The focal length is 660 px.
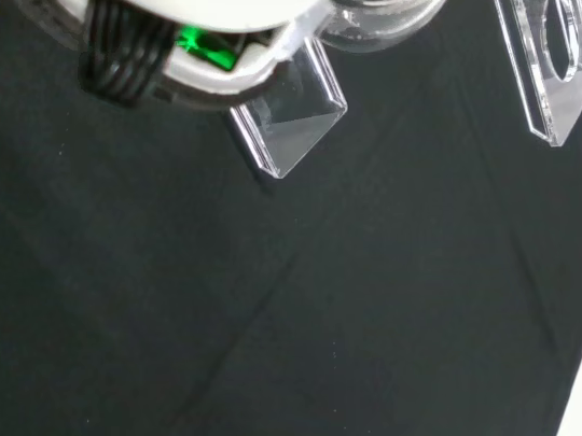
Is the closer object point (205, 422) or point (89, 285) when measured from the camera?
point (89, 285)

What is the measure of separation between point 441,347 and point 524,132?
0.907 ft

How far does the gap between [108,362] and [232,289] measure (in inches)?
3.60

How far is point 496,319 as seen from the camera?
0.673m

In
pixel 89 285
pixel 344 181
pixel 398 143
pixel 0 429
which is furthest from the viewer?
pixel 398 143

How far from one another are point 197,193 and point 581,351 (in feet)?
2.141

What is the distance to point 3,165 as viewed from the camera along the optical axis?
1.007 feet

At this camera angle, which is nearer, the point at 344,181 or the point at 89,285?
the point at 89,285

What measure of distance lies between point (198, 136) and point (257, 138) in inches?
1.85

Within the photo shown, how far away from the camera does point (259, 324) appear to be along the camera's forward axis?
425 millimetres

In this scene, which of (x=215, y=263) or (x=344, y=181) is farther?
(x=344, y=181)

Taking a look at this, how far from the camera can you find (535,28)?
311mm

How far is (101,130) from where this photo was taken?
0.344m

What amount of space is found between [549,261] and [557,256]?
2.7 centimetres

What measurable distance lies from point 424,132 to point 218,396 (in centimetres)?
30.0

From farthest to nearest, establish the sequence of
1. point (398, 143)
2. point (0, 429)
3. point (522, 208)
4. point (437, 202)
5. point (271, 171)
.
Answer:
point (522, 208) → point (437, 202) → point (398, 143) → point (271, 171) → point (0, 429)

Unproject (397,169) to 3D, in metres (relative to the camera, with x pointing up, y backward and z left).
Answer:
(0.040, -0.543, -0.088)

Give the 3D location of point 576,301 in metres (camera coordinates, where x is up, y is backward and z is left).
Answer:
(-0.107, -0.835, -0.360)

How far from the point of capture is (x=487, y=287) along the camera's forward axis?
2.164ft

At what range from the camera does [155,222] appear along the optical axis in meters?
0.367

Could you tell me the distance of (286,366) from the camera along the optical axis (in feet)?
1.455

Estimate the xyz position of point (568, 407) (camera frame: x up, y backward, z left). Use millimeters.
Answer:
(-231, -802, -337)

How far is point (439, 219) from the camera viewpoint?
592 mm
